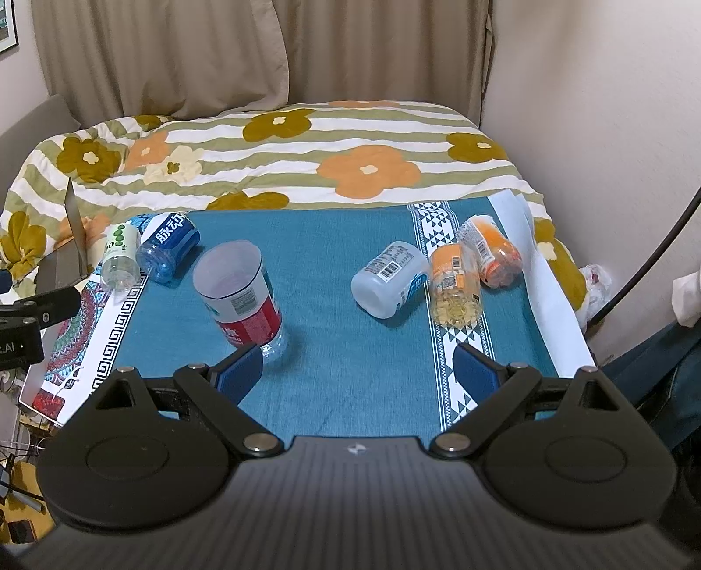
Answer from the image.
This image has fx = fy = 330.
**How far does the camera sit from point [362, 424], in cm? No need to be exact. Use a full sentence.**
The estimated depth of point [362, 424] from the camera is 28 cm.

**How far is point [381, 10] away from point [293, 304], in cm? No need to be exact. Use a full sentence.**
The actual distance between point [381, 10] and point [293, 304] is close to 128 cm.

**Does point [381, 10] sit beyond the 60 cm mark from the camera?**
Yes

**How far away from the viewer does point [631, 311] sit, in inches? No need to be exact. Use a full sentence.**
In this image, the depth of point [631, 311] is roughly 23 in.

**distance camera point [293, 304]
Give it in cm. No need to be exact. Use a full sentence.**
The camera is separated from point [293, 304] by 37 cm.

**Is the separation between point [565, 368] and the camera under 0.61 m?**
Yes

